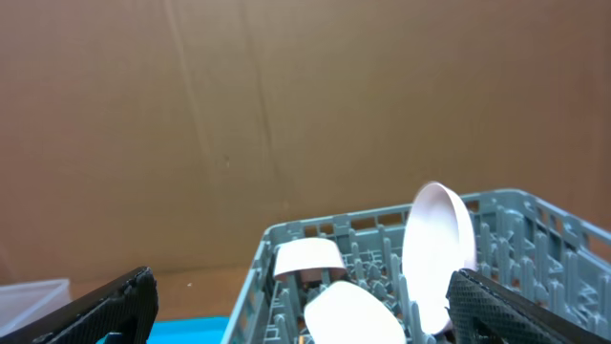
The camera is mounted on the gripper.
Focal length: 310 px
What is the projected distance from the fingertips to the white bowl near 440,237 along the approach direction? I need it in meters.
About 0.265 meters.

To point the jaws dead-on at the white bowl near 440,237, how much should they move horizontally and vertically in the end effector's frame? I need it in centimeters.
18.1 centimeters right / 17.9 centimeters down.

